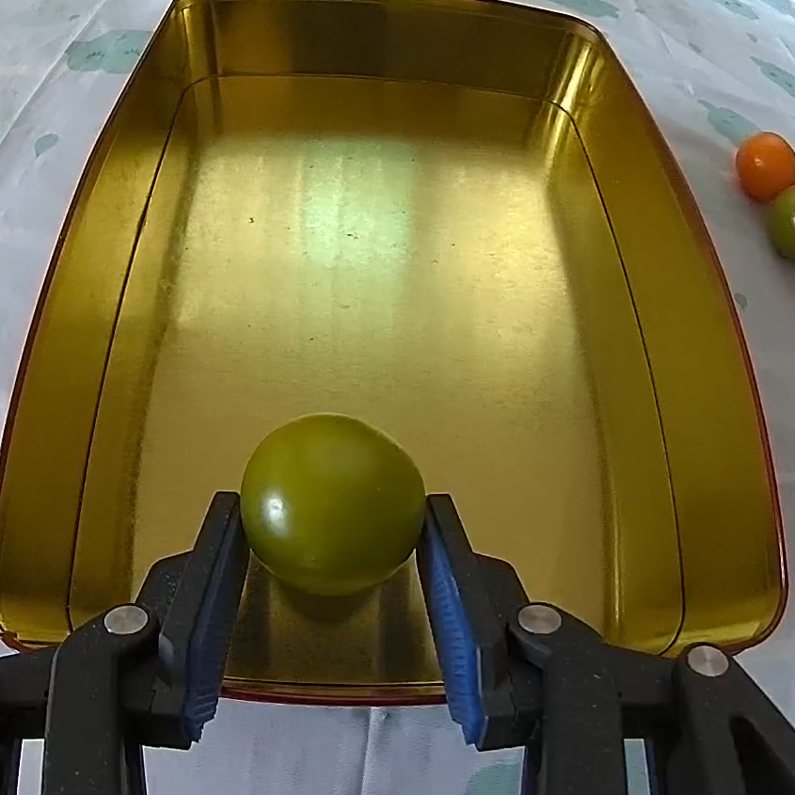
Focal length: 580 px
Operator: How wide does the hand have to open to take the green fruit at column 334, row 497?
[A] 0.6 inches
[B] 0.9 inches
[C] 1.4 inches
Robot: [C] 1.4 inches
